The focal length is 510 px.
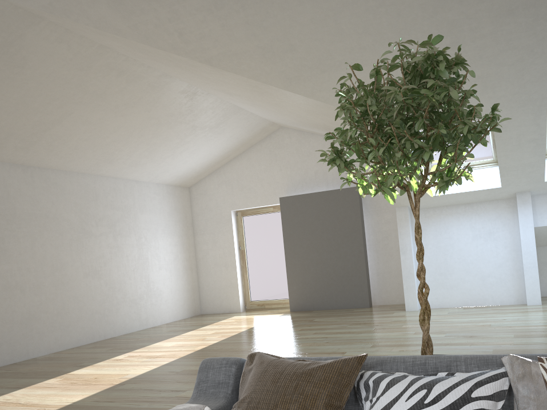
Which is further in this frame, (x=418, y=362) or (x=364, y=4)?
(x=364, y=4)

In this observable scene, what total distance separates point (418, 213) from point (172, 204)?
29.0 ft

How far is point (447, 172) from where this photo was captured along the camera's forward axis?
212 centimetres

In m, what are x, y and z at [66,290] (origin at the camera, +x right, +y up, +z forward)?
(-3.18, -1.33, 8.01)

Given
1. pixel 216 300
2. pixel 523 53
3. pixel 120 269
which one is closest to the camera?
pixel 523 53

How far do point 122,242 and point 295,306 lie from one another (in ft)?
11.2

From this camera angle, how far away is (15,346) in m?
7.11

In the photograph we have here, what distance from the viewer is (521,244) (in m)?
7.37

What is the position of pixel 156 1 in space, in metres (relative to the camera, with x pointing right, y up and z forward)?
(-1.04, 1.81, 4.82)

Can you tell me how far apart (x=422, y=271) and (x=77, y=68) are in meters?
5.34

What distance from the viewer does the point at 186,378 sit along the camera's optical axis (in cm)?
495

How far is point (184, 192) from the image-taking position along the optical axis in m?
11.1

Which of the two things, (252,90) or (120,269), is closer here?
(252,90)

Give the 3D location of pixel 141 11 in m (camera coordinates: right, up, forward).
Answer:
(-1.20, 1.77, 4.95)

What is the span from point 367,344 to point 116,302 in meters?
4.97

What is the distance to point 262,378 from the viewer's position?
1.89 meters

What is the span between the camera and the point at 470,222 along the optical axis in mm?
7880

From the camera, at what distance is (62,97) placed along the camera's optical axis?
21.9 feet

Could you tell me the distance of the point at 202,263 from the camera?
36.3ft

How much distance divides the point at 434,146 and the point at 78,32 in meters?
4.83

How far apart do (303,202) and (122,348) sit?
13.8ft

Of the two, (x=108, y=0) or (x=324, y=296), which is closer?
(x=108, y=0)

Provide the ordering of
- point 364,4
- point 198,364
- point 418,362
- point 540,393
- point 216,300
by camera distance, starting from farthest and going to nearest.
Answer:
point 216,300
point 198,364
point 364,4
point 418,362
point 540,393
